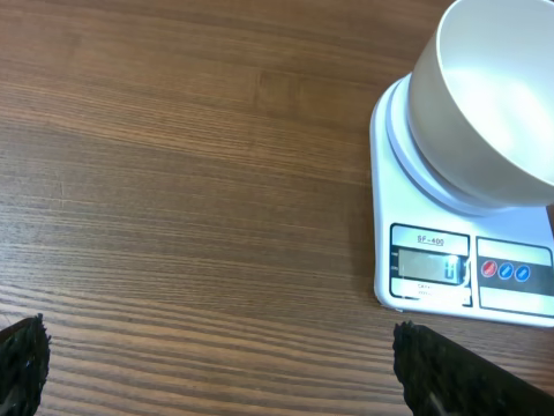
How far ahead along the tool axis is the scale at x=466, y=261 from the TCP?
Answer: I'd say 16.8 centimeters.
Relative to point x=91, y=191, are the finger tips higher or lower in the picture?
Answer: In the picture, the finger tips appear lower than point x=91, y=191.
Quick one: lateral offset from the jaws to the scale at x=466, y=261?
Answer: Looks like 18.1 centimeters right.
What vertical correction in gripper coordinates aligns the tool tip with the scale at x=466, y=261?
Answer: It's 9.0 centimeters down in the gripper's frame.
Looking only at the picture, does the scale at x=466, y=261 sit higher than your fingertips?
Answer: Yes.
